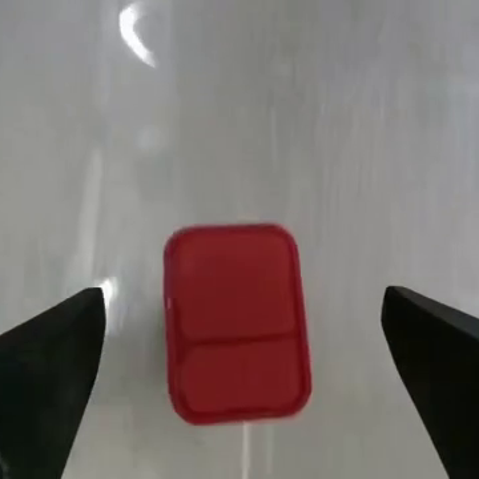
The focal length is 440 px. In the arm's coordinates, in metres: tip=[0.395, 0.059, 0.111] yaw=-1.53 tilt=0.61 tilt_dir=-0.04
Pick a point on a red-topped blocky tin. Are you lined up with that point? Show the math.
Red-topped blocky tin: pixel (236, 321)
Spot straight below the gripper: (239, 320)
Error right in the picture ≈ -0.001 m
Error up in the picture ≈ 0.000 m
Picture right, in the arm's axes = (cos(yaw), sin(yaw)) = (cos(-1.53), sin(-1.53)) = (0.041, -0.999)
Picture up, in the arm's axes = (-sin(yaw), cos(yaw)) = (0.999, 0.041)
Move = error right · picture right + error up · picture up = -0.001 · (0.041, -0.999) + 0.000 · (0.999, 0.041) = (0.000, 0.001) m
Goal = tip + move = (0.395, 0.059) + (0.000, 0.001) = (0.395, 0.060) m
Distance to move = √(0.000² + 0.001²) = 0.001 m
Lined up (within 0.02 m)? 0.001 < 0.02, so yes
